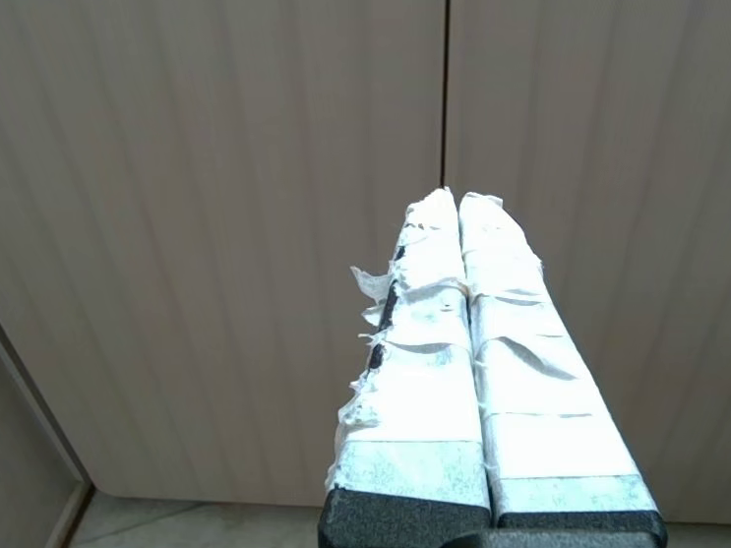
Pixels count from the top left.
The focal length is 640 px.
Prompt: Find the depth of pixel (339, 227). In cm, please. Round it. Leave out the unit.
Response: 50

Prompt: Is pixel (699, 264) less than 30 centimetres away from where the picture was taken? (yes/no)
Response: no

Prompt: Please report the distance between the lens and pixel (35, 343). In cm, please. Round it. Leave out the unit.
Response: 62

Prompt: I need the depth offset of pixel (674, 351) relative to pixel (435, 134), please. In cm, please. Round it. Leave out the unit.
Response: 12

Prompt: Which lies at a shorter distance from the camera: pixel (522, 68) or pixel (712, 408)?
Response: pixel (522, 68)

Prompt: How far are pixel (699, 264) and pixel (674, 351) from each other (cm)? Round it. Leave out the unit.
Response: 10

